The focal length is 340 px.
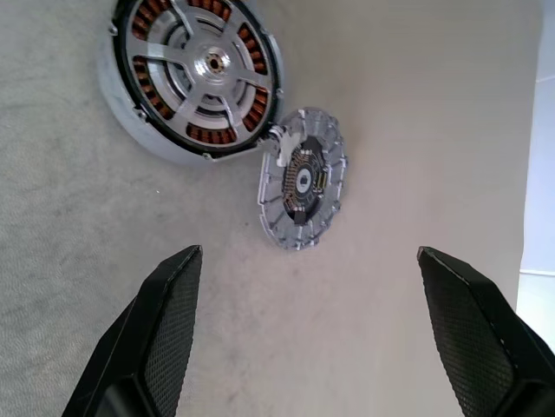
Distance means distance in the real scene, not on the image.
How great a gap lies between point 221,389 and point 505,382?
0.506 feet

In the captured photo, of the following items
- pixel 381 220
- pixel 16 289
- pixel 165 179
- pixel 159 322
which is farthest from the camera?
pixel 381 220

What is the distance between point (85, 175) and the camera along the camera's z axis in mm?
131

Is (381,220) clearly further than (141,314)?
Yes

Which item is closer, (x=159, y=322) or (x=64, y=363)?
(x=159, y=322)

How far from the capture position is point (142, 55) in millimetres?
124

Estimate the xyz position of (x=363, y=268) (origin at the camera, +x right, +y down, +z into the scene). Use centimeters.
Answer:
(7.3, 4.8, 27.5)

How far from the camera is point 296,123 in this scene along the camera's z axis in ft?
0.61

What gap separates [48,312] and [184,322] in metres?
0.07

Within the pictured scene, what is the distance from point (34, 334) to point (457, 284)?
0.14 m

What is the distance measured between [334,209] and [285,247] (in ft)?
0.17

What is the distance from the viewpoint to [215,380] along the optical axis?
18.0cm

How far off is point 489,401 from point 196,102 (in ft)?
0.43

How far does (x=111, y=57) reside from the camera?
0.394ft

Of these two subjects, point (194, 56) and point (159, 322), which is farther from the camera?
point (194, 56)

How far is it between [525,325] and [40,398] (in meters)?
0.15

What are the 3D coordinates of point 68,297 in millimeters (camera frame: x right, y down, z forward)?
(-78, 34, 129)

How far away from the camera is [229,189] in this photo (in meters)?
0.18

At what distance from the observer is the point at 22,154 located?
118 millimetres

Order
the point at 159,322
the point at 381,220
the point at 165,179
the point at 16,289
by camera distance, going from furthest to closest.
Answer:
the point at 381,220, the point at 165,179, the point at 16,289, the point at 159,322

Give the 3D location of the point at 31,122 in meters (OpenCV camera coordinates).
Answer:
(-0.085, -0.030, 0.119)

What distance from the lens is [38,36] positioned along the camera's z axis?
0.388 feet

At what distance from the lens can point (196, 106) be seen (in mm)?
139
